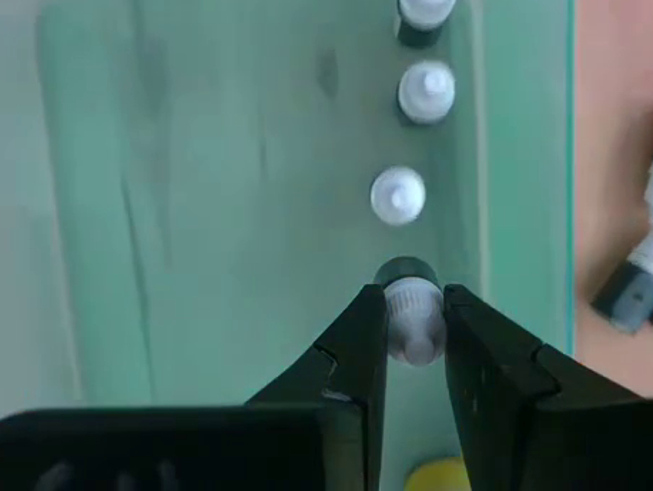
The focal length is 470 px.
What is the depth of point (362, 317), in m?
0.086
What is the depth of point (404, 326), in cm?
9.7
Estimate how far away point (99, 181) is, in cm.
18.1
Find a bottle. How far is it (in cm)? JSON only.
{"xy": [427, 0], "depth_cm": 13.9}
